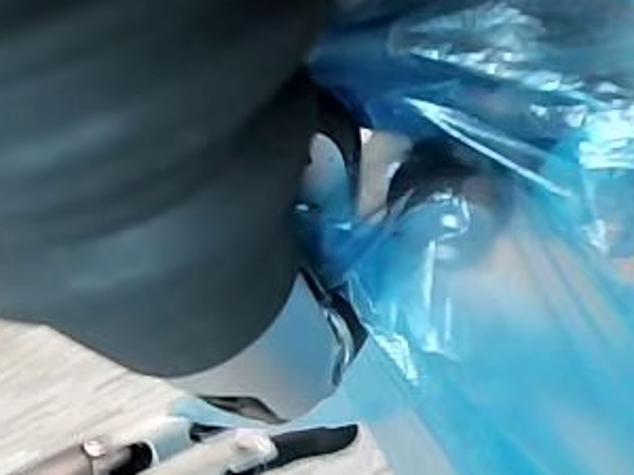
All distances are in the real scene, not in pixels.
Now find how far the point at [56, 277] is from the point at [370, 292].
Somewhere around 5.1 cm.
What's the distance from my viewpoint to the point at [603, 49]?
About 8.7 cm from the camera.
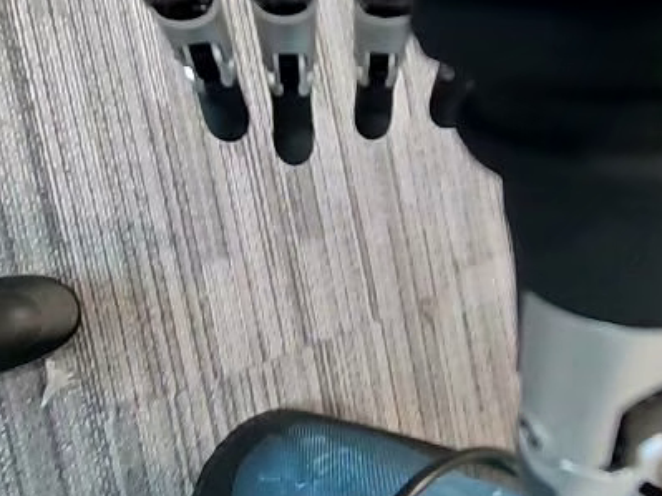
Now find how far the point at [97, 307] is from the point at [60, 165].
Somewhere around 12.0 cm.
What's the distance from my viewpoint to the point at [654, 379]?
About 6.5 cm from the camera.
